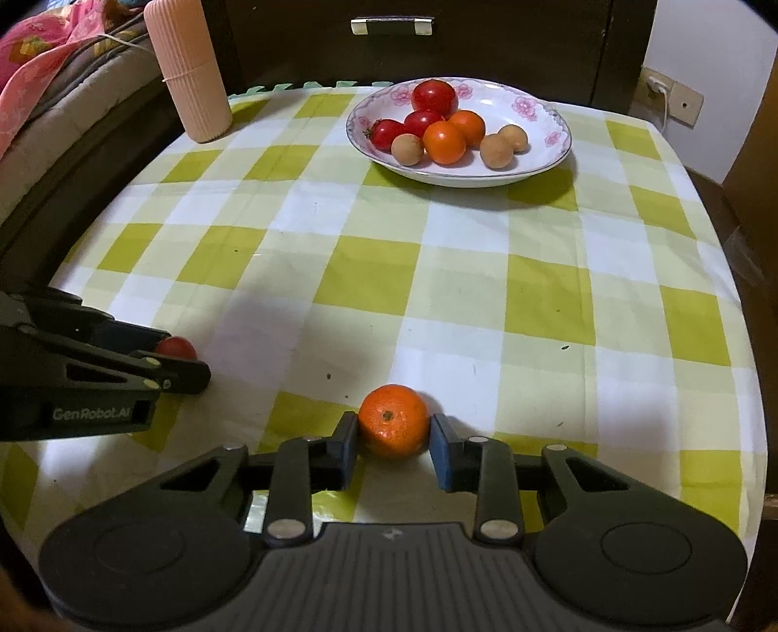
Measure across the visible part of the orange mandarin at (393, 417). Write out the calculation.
True span ≈ 3.0 cm
Endpoints: (387, 384), (402, 458)
Span in the image = sqrt((402 - 387)^2 + (458 - 384)^2) = 76 px
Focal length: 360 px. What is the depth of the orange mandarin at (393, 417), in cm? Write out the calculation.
Distance from the camera = focal length * true span / span in the image = 360 * 3.0 / 76 = 14.2 cm
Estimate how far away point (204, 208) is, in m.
0.27
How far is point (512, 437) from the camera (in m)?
0.17
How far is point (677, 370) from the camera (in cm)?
16.9
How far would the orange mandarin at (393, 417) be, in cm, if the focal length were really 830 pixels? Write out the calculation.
Distance from the camera = focal length * true span / span in the image = 830 * 3.0 / 76 = 32.8 cm
